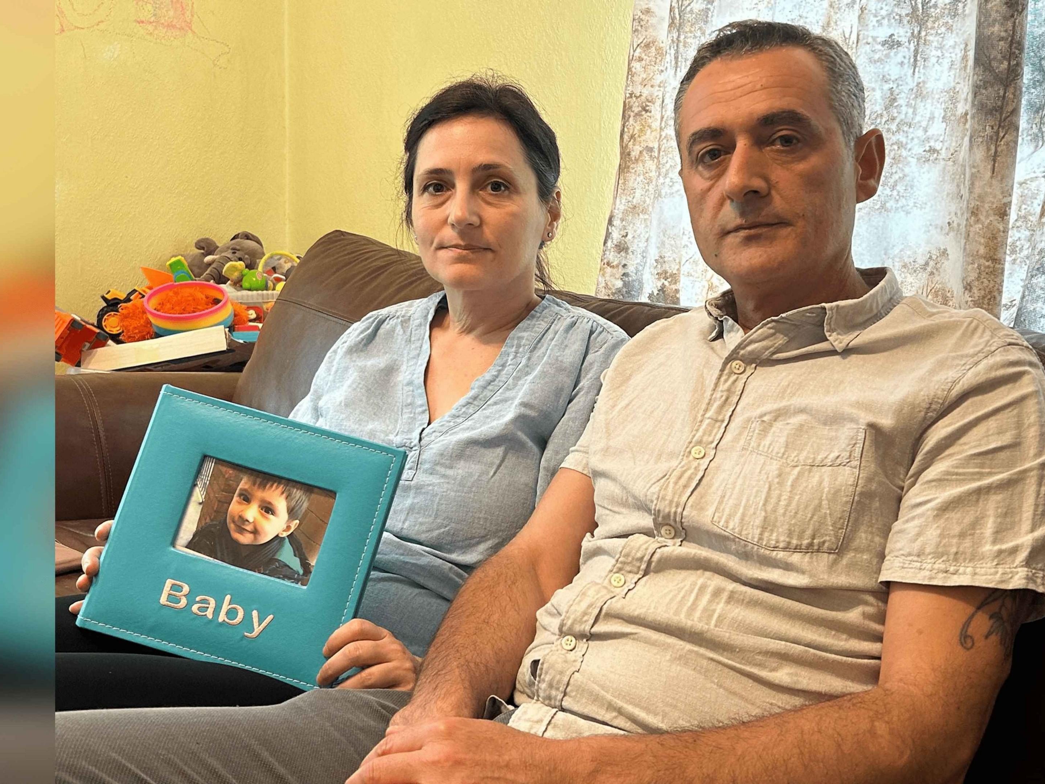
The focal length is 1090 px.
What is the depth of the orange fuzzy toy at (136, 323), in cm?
276.2
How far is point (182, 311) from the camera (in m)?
2.674
